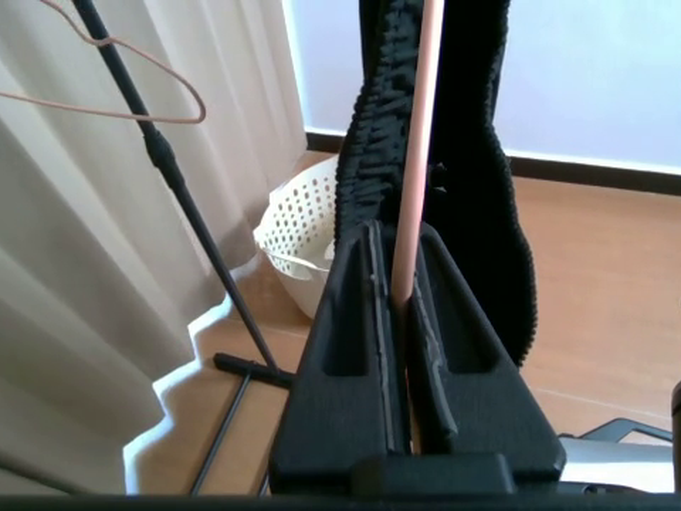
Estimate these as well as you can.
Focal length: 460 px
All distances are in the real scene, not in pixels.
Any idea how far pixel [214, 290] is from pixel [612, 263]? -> The estimated distance from pixel [612, 263] to pixel [214, 290] is 1.24 m.
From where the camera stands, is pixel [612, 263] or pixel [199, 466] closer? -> Comparing how far pixel [612, 263] and pixel [199, 466] are from the camera, the nearer is pixel [199, 466].
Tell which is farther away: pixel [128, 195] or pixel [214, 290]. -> Of the pair pixel [128, 195] and pixel [214, 290], the one farther out is pixel [214, 290].
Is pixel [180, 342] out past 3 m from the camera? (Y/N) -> N
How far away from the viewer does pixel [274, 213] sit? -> Pixel [274, 213] lies at roughly 1.35 m from the camera.
